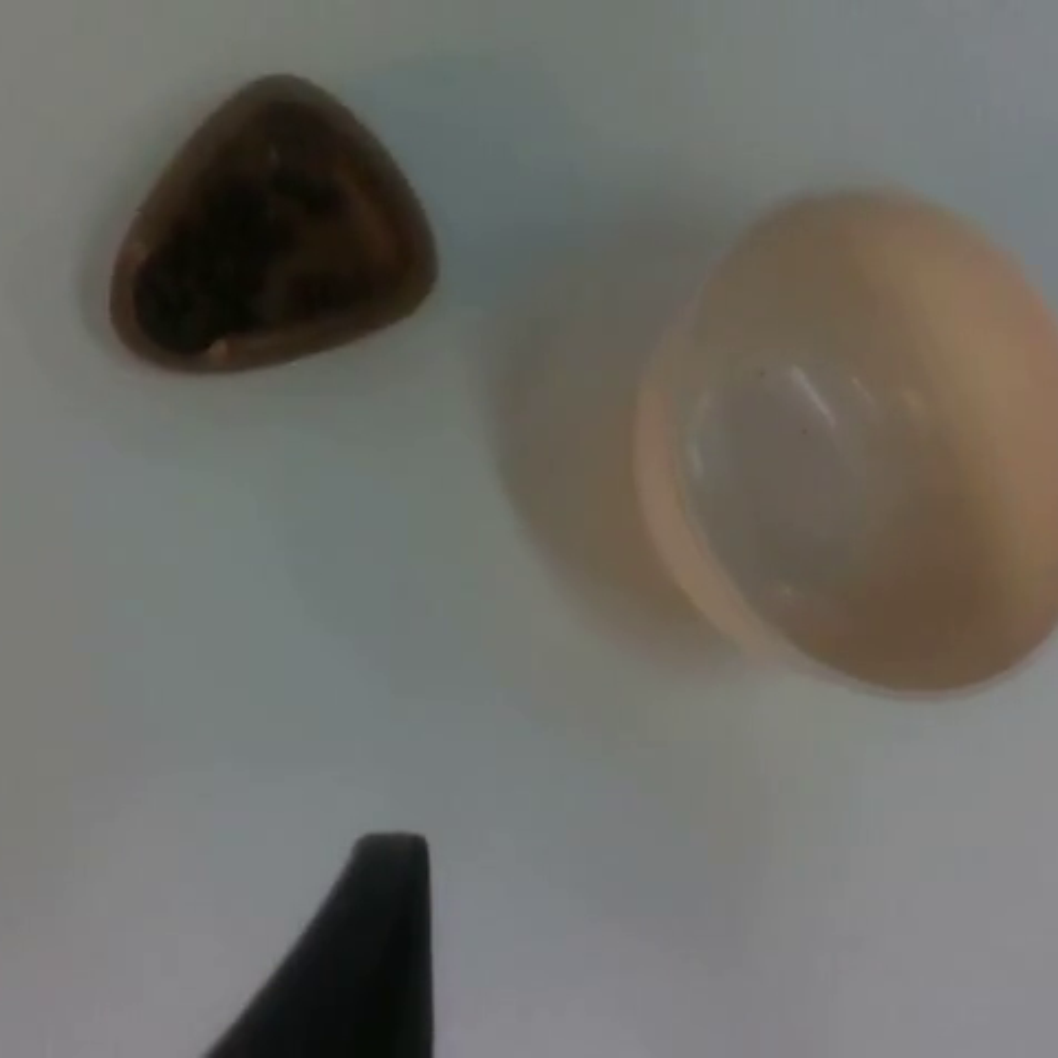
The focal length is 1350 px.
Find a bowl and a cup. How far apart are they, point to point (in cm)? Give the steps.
Bowl: at (695, 530), depth ≈ 36.4 cm
Cup: at (274, 225), depth ≈ 37.4 cm
Gap in the image plane ≈ 14.2 cm
Depth gap = 37.4 − 36.4 = 1.0 cm
Straight-line distance = √(gap in the image plane² + depth gap²) = √(14.2² + 1.0²) = 14.2 cm
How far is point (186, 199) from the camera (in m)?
0.359
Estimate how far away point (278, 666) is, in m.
0.374
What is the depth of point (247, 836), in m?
0.363
